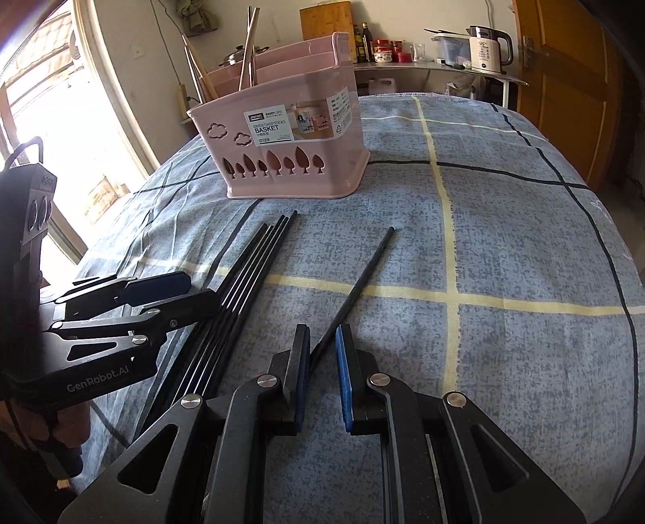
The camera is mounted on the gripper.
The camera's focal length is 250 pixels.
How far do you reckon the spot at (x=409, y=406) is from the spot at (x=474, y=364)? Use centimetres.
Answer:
about 5.9 cm
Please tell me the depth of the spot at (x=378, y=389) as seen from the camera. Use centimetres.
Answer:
about 7.3 cm
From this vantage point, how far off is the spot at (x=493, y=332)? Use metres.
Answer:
about 0.104 m
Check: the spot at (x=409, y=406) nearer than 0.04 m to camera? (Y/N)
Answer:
N
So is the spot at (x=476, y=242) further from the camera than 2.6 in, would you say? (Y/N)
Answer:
Y
